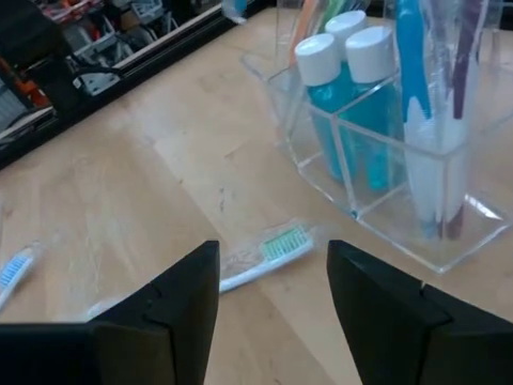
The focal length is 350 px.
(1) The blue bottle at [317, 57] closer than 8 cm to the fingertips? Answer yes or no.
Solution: No
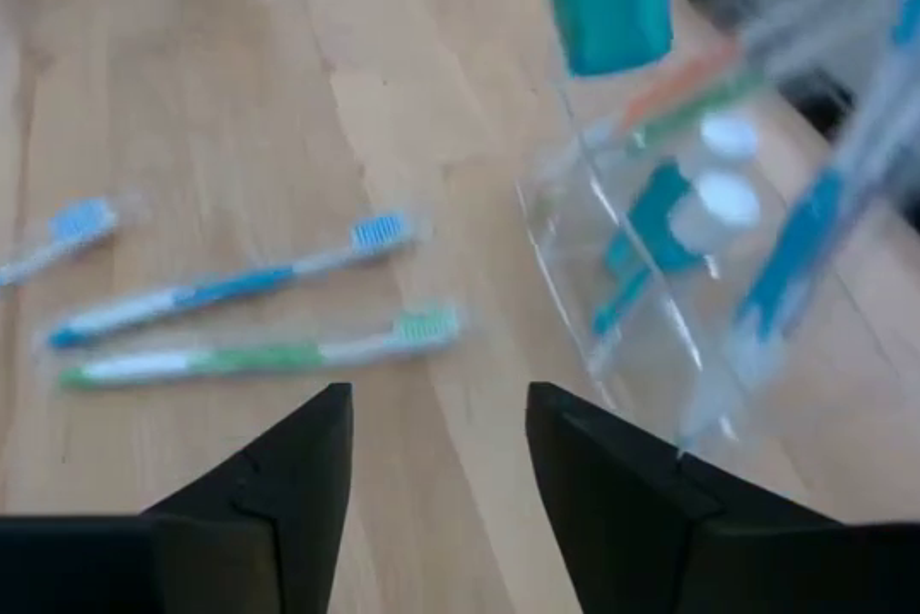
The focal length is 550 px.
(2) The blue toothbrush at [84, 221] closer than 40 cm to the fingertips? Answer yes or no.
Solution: Yes
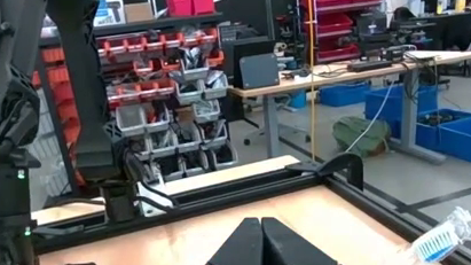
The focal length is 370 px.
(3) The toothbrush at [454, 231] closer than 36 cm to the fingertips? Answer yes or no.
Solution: Yes
